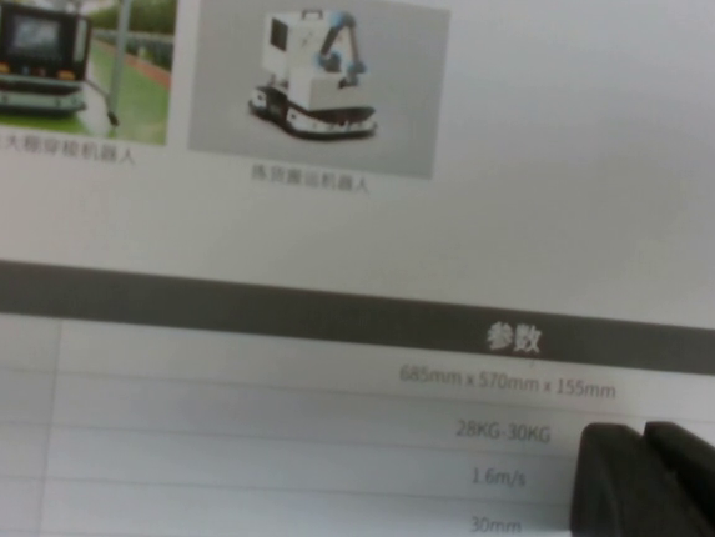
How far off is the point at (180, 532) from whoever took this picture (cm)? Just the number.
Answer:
11.0
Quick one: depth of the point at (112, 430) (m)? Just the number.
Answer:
0.109
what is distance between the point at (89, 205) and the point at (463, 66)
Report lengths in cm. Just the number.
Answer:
6.1
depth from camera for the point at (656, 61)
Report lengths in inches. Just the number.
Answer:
4.9
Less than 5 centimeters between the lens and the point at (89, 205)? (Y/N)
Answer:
N
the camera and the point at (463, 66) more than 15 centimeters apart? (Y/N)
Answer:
N
